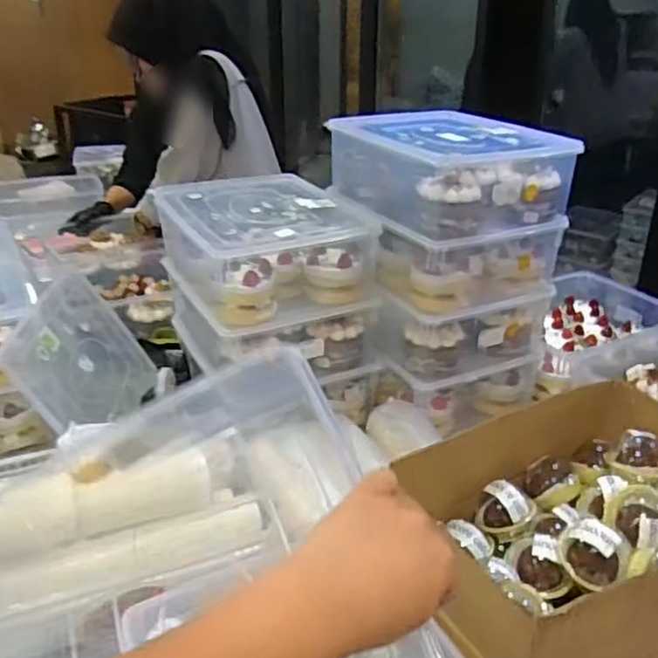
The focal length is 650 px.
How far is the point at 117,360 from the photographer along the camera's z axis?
1239 millimetres

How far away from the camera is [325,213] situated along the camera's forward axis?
1093 mm

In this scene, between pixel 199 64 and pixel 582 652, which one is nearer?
pixel 582 652

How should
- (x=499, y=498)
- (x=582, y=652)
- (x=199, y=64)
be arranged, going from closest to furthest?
(x=582, y=652) → (x=499, y=498) → (x=199, y=64)

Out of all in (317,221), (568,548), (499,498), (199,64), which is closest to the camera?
(568,548)

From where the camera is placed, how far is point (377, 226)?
1.021 m

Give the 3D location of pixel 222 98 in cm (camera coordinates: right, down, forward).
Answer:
(-24.6, -53.6, 151.0)

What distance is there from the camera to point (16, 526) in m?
0.522

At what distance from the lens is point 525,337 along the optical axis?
1.161 meters

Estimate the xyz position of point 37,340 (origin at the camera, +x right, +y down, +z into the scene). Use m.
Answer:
(-0.452, 0.018, 1.007)

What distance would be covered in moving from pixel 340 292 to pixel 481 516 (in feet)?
1.419

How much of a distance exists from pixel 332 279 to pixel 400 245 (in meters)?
0.125

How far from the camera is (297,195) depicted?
3.905 ft

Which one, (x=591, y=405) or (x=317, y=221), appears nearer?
(x=591, y=405)

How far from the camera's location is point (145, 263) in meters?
1.691

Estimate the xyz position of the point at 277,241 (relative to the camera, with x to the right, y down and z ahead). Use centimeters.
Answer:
(-7.8, -13.5, 99.8)

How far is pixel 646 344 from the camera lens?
130.0 cm

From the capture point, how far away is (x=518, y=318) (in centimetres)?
113.7

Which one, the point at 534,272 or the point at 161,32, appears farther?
the point at 161,32

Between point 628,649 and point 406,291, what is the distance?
57.5 cm

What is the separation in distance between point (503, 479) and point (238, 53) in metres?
1.252

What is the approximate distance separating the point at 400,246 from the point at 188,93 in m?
0.733

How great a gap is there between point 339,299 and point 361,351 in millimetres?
98
